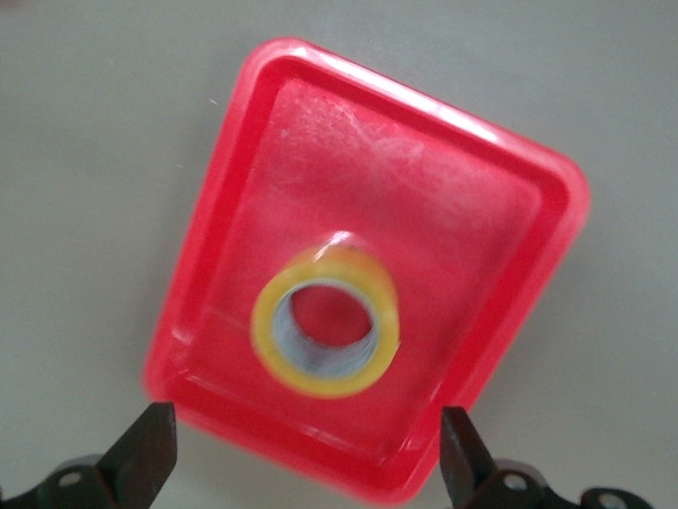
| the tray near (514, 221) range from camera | 34cm |
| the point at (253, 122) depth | 34cm |
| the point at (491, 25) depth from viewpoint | 31cm |
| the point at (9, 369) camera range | 45cm |
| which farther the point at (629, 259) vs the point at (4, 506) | The point at (629, 259) |
